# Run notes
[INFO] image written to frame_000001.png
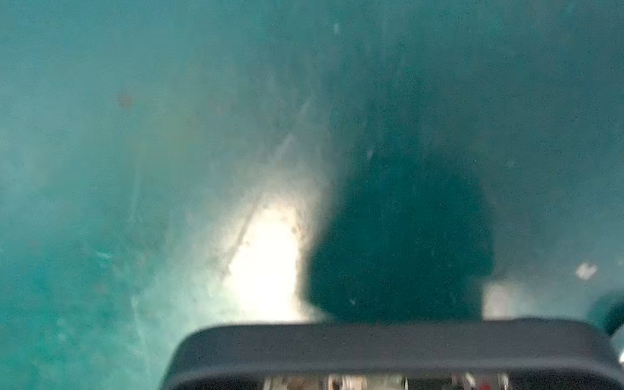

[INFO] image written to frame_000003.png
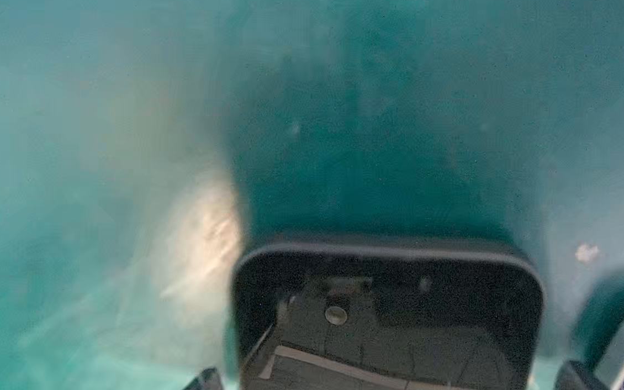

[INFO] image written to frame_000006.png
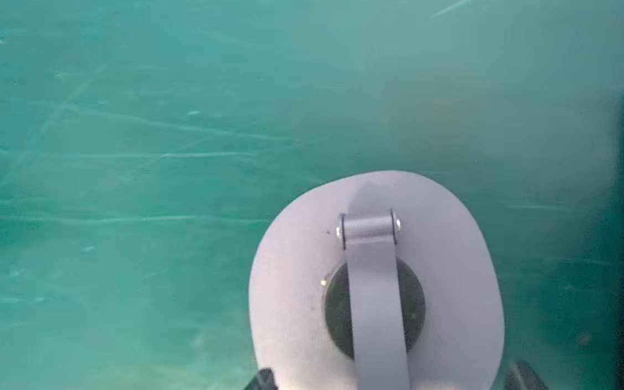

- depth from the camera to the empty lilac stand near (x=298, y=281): 13.2 cm
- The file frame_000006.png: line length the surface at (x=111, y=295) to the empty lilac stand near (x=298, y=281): 6.6 cm
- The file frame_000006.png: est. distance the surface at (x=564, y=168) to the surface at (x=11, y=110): 20.2 cm
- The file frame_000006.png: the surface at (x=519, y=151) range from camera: 11.7 cm
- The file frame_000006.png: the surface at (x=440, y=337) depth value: 11.8 cm
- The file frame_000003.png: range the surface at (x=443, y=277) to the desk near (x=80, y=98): 8.6 cm
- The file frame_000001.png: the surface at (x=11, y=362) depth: 16.0 cm
